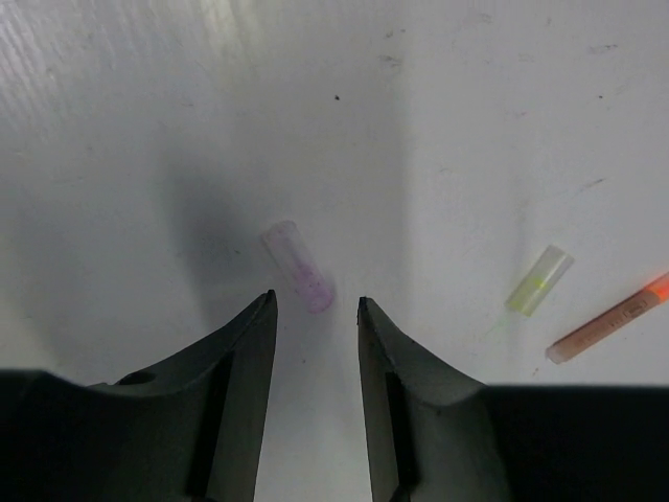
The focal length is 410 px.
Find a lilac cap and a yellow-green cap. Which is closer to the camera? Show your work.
Lilac cap: at (298, 268), depth ~ 16.6 cm
Yellow-green cap: at (540, 280), depth ~ 22.6 cm
Comparison: 16.6 < 22.6
Closer to the camera: lilac cap
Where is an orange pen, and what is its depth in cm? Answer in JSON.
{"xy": [613, 326], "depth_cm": 25.8}
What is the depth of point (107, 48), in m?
0.112
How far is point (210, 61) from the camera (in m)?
0.123
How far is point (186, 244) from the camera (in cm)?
14.5
